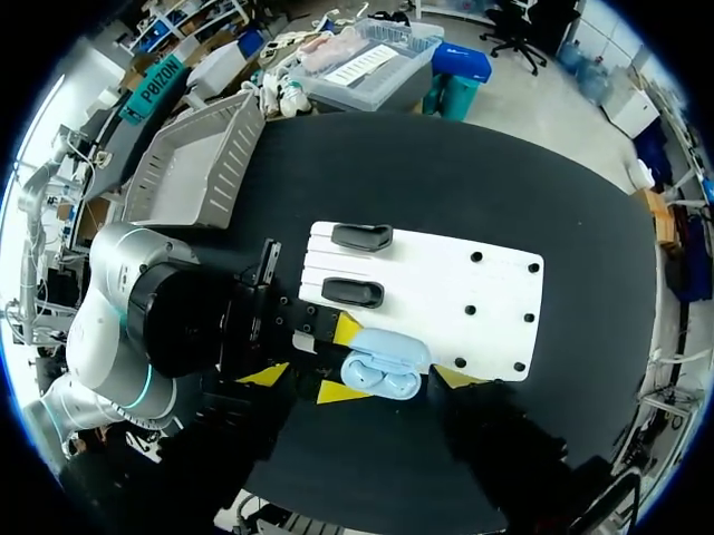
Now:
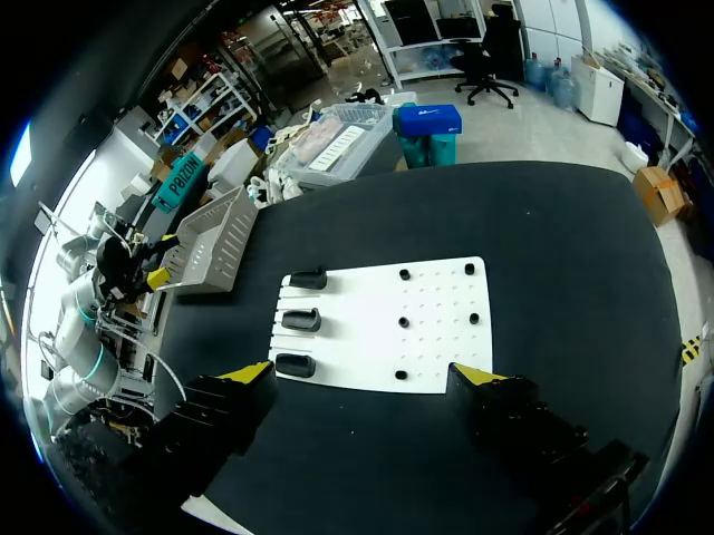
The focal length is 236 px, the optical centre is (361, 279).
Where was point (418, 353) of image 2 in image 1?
[479, 343]
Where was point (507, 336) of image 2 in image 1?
[546, 336]
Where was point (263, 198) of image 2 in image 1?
[258, 107]
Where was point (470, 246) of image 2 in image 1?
[534, 241]
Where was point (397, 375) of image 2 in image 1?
[457, 362]
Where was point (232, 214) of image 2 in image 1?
[235, 128]
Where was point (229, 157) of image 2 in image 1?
[213, 61]
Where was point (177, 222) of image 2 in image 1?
[150, 134]
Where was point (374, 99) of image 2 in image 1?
[404, 23]
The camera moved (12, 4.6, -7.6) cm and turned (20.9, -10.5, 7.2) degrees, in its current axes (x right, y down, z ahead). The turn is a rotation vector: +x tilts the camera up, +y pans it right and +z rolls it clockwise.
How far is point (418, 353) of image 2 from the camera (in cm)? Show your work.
In image 1: (479, 343)
Lens distortion: too large to triangulate
Depth ≈ 24.7 cm
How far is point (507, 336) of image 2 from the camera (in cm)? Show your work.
In image 1: (546, 336)
Lens distortion: too large to triangulate
Depth ≈ 22.2 cm
